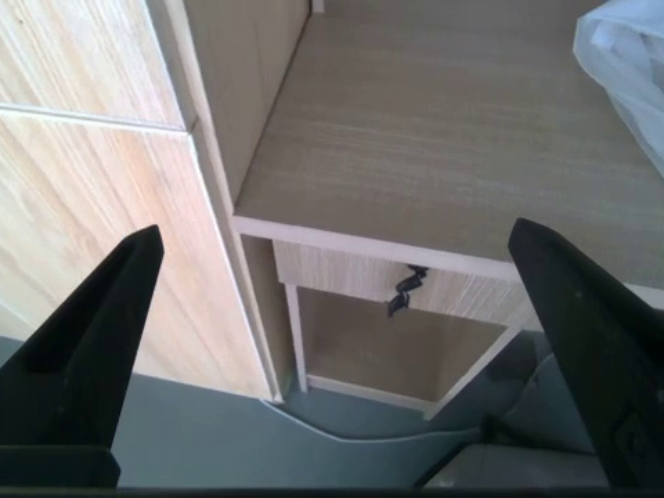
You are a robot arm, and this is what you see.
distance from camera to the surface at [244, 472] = 86.4 cm
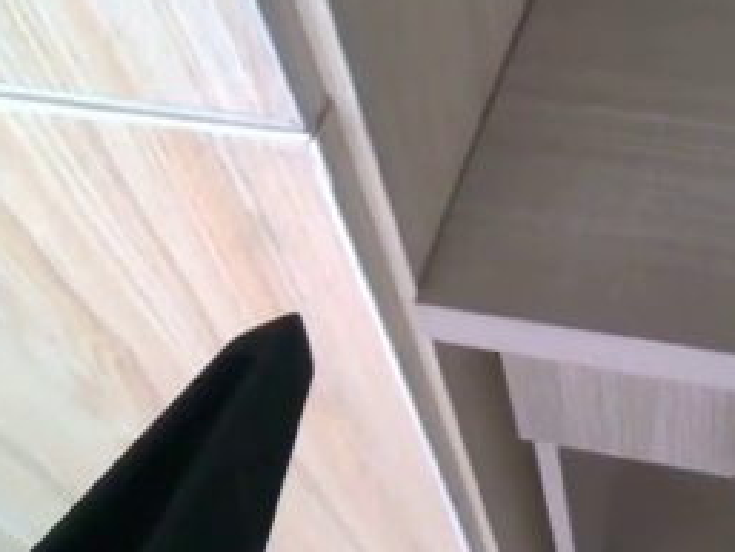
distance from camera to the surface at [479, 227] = 40.6 cm
